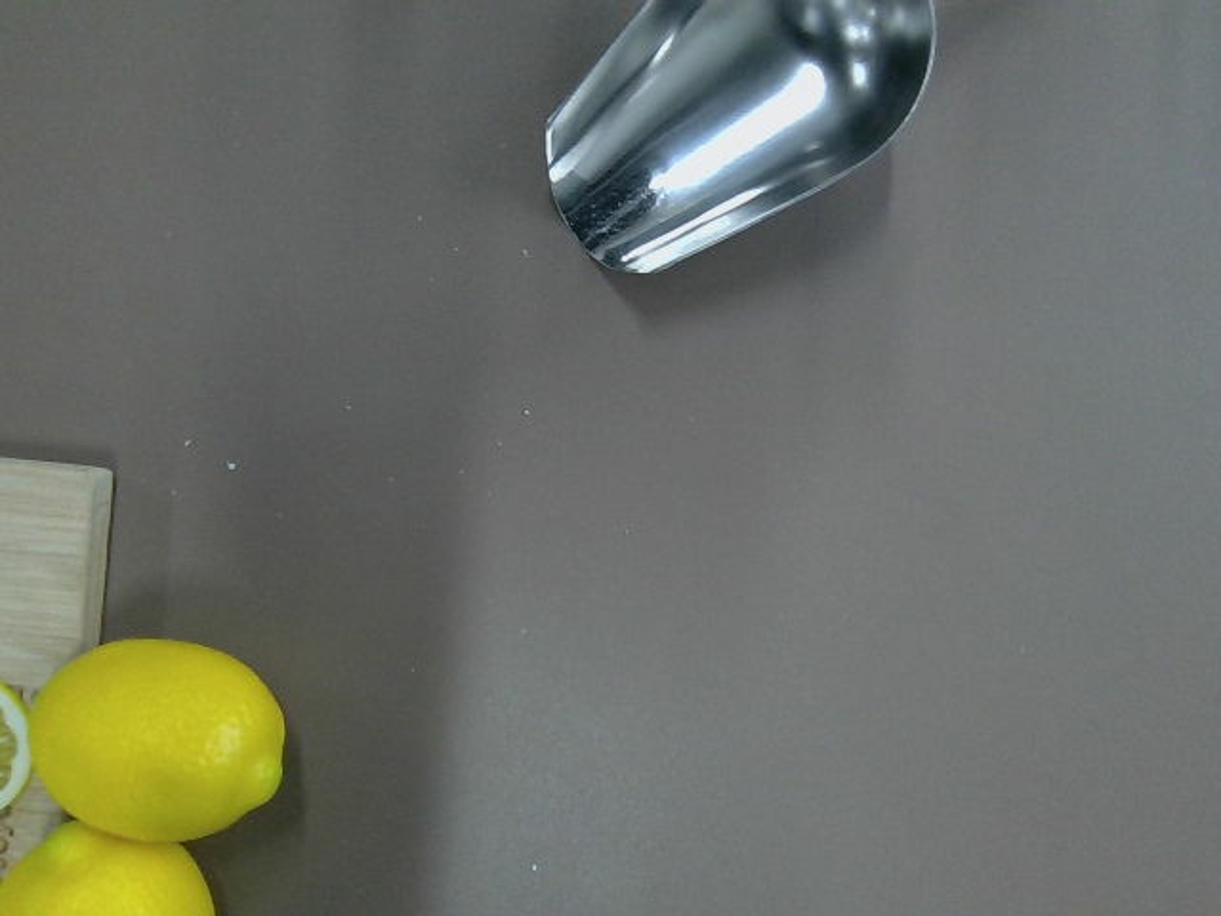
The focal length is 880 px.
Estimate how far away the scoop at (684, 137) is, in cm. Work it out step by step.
Real span ≈ 12.7 cm
Opposite edges: (544, 137), (891, 137)
Apparent span = 891 − 544 = 347 px
Distance = focal length × real span / apparent span = 880 × 12.7 / 347 = 32.2 cm
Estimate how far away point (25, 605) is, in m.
0.337
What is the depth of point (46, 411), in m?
0.351
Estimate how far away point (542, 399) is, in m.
0.352
